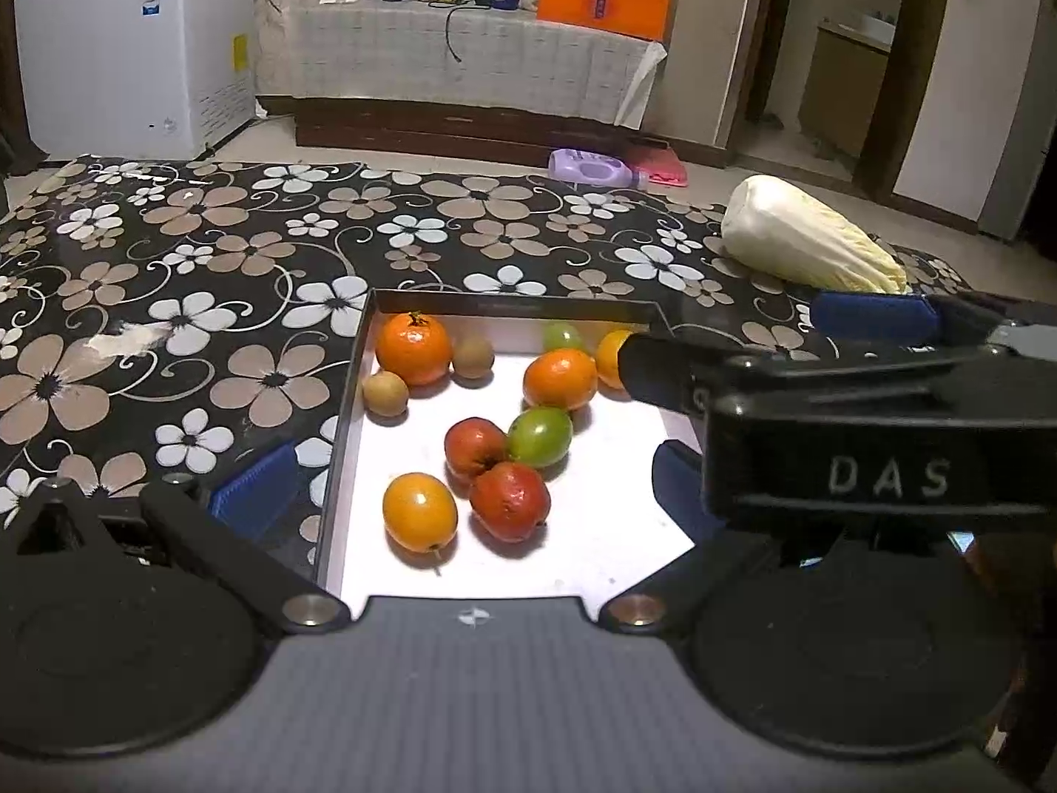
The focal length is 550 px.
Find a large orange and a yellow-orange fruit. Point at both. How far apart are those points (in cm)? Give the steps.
Large orange: pixel (413, 348), depth ≈ 29.6 cm
Yellow-orange fruit: pixel (420, 513), depth ≈ 21.6 cm
Difference across the image ≈ 6.4 cm
Depth difference = 29.6 - 21.6 = 8.0 cm
Straight-line distance = sqrt(difference across the image^2 + depth difference^2) = sqrt(6.4^2 + 8.0^2) = 10.2 cm
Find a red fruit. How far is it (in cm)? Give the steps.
Position in the image: (475, 448)
Edge pixels: (447, 465), (500, 428)
Size in the image = sqrt((500 - 447)^2 + (465 - 428)^2) = 65 px
Real size ≈ 3.0 cm
Depth = focal length * real size / size in the image = 550 * 3.0 / 65 = 25.4 cm
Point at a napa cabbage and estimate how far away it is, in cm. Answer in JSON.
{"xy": [811, 245], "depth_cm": 42.2}
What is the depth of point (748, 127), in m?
2.810
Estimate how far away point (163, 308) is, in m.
0.349
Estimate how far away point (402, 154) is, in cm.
183.8
